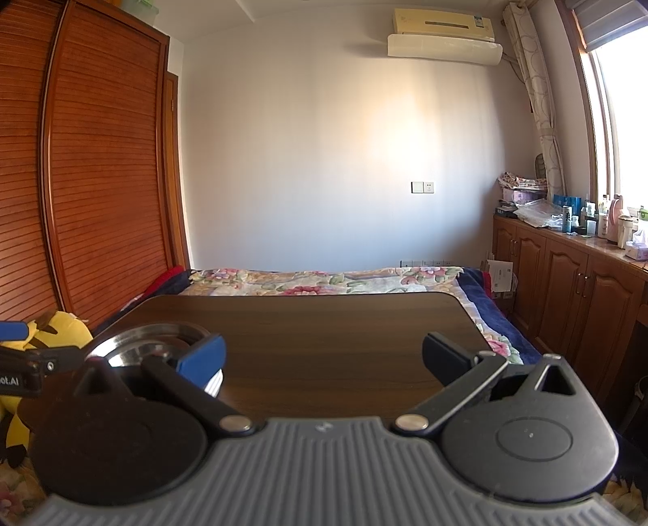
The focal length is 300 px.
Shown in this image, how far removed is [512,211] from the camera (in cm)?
179.2

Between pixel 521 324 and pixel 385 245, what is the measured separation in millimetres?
1169

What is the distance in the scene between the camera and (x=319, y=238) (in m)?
2.31

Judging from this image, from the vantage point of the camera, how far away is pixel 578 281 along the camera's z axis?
3.453ft

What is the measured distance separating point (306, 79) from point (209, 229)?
1467mm

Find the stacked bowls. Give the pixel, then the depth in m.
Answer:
[138,344], 0.319 m

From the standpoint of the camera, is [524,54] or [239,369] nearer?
[239,369]

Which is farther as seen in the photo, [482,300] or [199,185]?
[199,185]

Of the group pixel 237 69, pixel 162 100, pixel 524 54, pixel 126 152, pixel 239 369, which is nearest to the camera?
pixel 239 369

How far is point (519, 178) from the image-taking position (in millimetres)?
1719

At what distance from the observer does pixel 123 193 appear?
1.06 m

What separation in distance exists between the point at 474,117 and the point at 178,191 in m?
2.48

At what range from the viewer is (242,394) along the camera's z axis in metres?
0.32

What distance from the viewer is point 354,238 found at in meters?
2.28

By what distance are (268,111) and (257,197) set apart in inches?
27.45

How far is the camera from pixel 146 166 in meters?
1.20

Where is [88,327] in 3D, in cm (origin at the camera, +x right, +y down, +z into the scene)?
(-88.7, 22.9, 84.6)

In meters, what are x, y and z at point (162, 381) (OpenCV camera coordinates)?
(-0.045, 0.032, 0.069)
